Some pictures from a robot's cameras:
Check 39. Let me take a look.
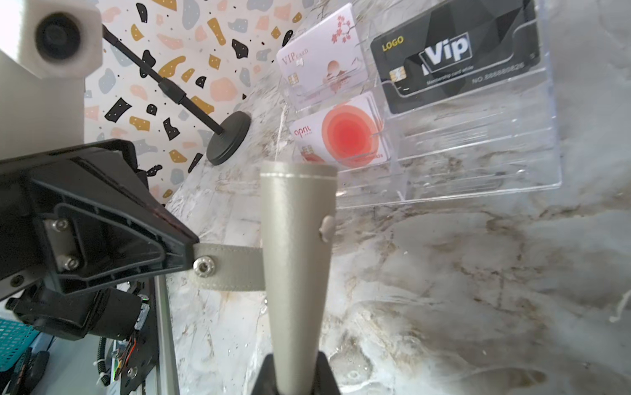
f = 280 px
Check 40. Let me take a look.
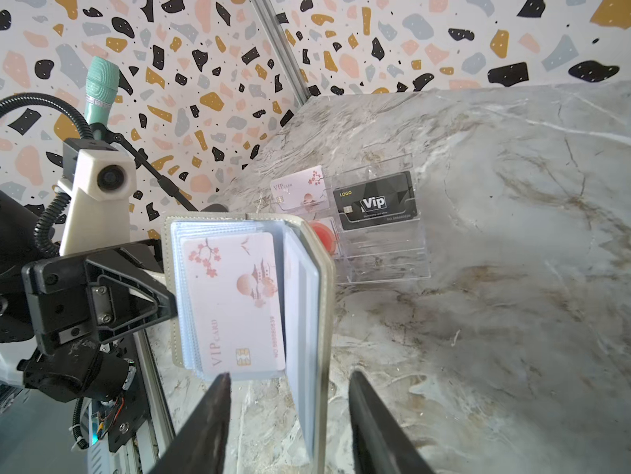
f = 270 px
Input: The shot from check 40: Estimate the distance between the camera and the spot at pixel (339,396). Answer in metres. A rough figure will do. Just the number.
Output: 0.30
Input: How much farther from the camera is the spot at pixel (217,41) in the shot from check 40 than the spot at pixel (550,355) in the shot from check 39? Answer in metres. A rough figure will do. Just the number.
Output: 0.50
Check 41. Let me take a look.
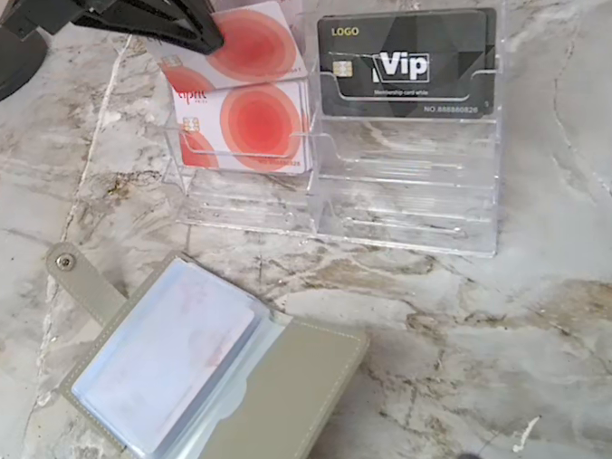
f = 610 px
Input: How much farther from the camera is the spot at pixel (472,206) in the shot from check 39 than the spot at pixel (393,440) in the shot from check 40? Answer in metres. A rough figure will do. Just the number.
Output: 0.15
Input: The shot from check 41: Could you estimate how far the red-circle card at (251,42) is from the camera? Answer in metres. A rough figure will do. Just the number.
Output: 0.33
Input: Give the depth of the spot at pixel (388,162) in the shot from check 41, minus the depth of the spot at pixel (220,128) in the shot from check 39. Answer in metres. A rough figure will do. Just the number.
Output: -0.14
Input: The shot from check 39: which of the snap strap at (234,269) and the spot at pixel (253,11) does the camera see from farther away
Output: spot at pixel (253,11)
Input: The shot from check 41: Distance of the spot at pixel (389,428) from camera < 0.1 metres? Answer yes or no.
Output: No.
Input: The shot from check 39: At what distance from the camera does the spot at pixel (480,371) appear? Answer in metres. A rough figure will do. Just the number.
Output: 0.16
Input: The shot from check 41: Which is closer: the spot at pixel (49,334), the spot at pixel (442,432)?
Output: spot at pixel (442,432)
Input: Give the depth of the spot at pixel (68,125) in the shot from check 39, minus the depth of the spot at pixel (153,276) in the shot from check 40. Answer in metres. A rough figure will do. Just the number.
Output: -0.03
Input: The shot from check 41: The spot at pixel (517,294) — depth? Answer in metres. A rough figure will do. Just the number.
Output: 0.34
